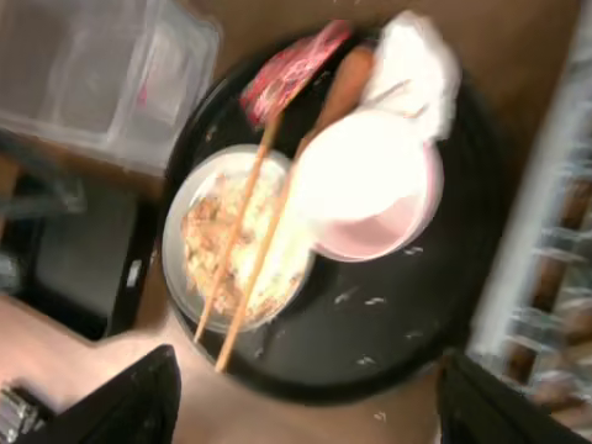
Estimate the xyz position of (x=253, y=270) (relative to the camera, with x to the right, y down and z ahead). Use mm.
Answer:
(-43, 49, 405)

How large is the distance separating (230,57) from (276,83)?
0.105m

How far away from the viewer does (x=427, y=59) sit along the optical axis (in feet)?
1.094

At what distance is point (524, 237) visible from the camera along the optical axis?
0.224 metres

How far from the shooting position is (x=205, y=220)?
1.454 feet

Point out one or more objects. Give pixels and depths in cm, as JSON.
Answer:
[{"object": "bowl", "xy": [360, 185], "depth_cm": 37.7}, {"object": "tray", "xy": [329, 352], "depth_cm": 37.0}]

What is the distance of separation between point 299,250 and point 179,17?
29.6 centimetres

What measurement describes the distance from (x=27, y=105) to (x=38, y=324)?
34.0 centimetres

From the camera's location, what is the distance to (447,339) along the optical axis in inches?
12.53

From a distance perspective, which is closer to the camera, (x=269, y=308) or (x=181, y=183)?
(x=269, y=308)

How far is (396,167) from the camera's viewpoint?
1.168ft

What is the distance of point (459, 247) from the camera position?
1.078 ft

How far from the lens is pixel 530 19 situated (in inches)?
13.11

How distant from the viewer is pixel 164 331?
472 mm

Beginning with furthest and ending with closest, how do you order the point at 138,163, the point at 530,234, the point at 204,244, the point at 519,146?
1. the point at 138,163
2. the point at 204,244
3. the point at 519,146
4. the point at 530,234

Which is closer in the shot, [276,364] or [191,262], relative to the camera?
[276,364]

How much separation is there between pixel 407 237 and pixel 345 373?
5.59 inches

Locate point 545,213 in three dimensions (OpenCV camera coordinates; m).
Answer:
(0.163, -0.005, 0.258)
